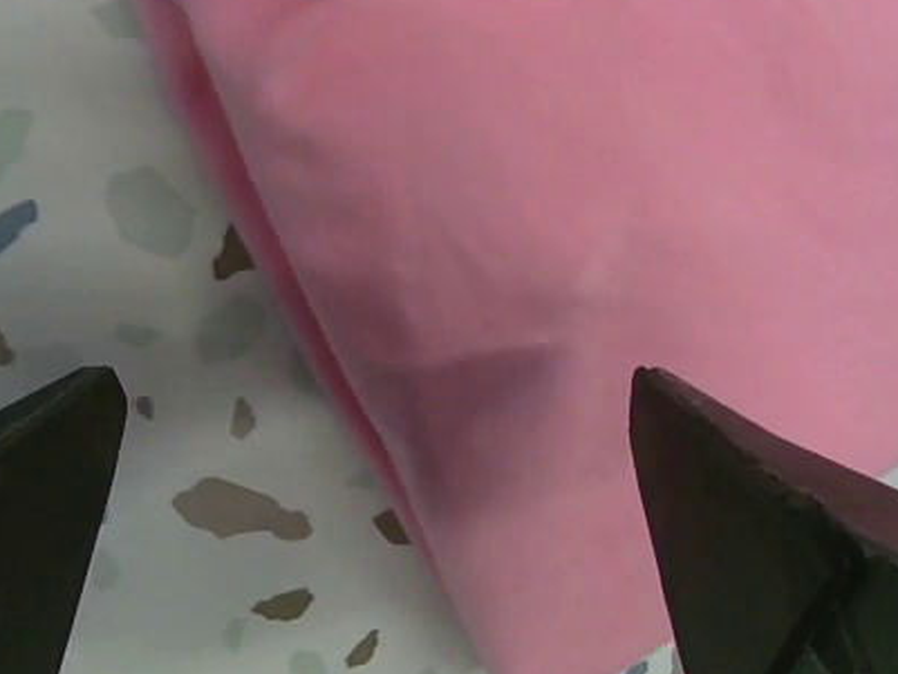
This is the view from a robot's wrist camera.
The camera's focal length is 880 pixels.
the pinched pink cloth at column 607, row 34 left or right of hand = right
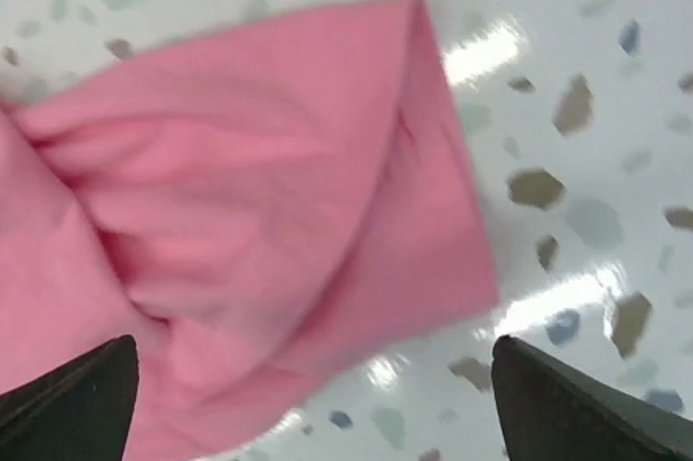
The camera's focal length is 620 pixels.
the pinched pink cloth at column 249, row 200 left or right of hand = left
